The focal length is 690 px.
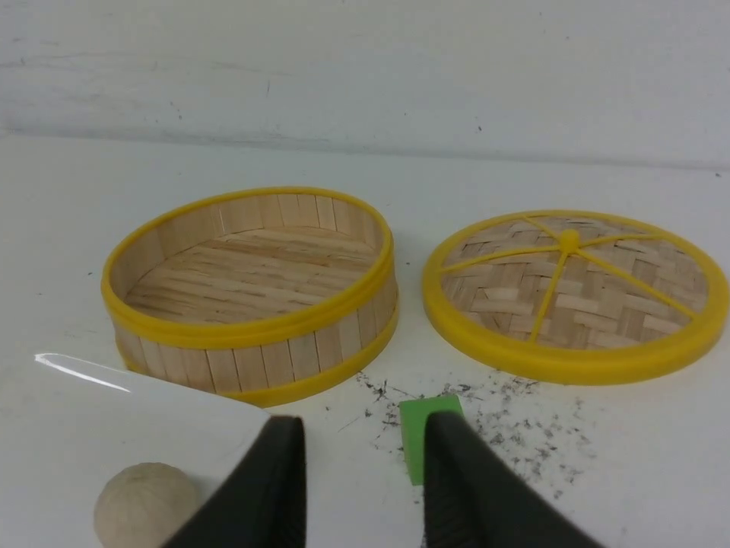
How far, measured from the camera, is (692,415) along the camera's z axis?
0.42m

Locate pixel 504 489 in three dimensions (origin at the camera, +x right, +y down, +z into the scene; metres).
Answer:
(0.018, 0.028, 0.090)

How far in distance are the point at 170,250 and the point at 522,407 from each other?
1.061ft

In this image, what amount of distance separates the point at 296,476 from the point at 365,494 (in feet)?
0.96

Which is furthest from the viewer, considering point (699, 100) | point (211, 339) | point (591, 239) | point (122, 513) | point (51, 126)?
point (51, 126)

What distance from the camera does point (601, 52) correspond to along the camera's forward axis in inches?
27.43

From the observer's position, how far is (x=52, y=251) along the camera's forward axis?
0.69 m

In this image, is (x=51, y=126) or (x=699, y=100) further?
(x=51, y=126)

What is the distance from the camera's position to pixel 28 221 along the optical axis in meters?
0.76

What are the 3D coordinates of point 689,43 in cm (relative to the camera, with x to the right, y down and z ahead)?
(30.2, -21.5, 66.5)

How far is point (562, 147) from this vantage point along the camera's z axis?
0.76m

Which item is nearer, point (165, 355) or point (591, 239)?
point (165, 355)

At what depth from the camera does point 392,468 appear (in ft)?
1.33

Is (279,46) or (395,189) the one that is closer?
(395,189)

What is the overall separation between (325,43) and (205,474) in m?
0.56

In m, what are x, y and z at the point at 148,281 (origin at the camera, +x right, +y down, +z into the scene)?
(-0.176, 0.007, 0.555)

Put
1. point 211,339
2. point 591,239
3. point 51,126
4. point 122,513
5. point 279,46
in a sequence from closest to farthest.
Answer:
point 122,513 → point 211,339 → point 591,239 → point 279,46 → point 51,126

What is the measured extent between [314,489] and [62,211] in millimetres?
537

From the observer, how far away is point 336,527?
0.37 meters

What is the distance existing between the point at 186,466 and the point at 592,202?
461 millimetres

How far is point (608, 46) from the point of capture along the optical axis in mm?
691

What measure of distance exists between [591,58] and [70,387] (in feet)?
1.87

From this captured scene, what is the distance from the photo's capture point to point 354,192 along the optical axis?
29.48 inches
